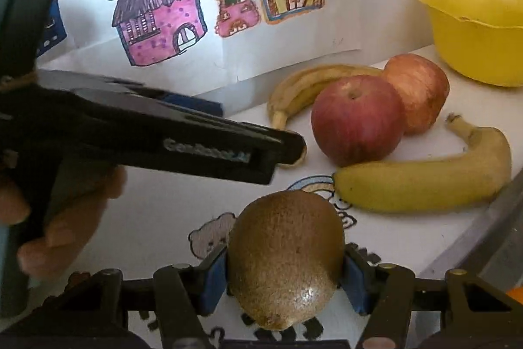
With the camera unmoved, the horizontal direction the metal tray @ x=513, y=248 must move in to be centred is left.
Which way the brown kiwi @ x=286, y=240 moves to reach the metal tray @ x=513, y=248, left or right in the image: right.
